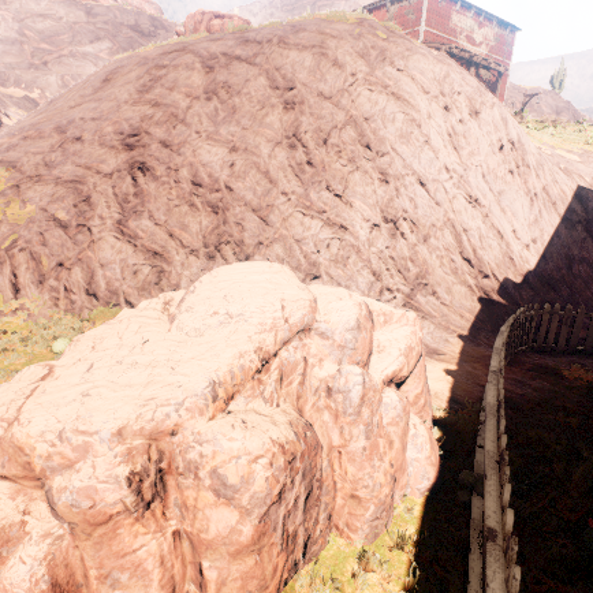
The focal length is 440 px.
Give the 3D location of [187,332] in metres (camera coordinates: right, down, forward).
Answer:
(-0.90, 0.31, 3.62)

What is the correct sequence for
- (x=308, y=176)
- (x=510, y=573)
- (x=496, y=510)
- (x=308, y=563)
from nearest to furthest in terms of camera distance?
(x=510, y=573) → (x=496, y=510) → (x=308, y=563) → (x=308, y=176)

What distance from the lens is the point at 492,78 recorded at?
31.7m

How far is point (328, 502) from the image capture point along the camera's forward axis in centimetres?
352

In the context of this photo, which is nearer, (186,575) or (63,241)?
(186,575)

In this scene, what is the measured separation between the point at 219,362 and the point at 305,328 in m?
1.01

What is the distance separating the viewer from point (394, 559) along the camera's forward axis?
3.56 metres

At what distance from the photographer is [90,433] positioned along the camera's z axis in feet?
8.44

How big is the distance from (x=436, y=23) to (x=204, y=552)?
3192 centimetres

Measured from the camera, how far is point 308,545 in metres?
3.15

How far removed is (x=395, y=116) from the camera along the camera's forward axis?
12.0 meters

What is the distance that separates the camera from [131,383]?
117 inches

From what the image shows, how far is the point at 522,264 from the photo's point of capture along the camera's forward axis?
11226mm

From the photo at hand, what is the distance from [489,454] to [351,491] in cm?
124

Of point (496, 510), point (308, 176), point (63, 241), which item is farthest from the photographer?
point (308, 176)

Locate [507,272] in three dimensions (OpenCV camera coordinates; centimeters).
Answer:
(529, -58, 1091)

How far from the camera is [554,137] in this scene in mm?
15931

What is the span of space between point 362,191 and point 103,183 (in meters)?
6.38

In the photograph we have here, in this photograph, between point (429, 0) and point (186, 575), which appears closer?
point (186, 575)

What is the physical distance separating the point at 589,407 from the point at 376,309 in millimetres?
3526

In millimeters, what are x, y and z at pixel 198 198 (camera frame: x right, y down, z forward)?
(-2366, -2343, 10838)

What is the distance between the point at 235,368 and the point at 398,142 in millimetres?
10114

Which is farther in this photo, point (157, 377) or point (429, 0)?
point (429, 0)
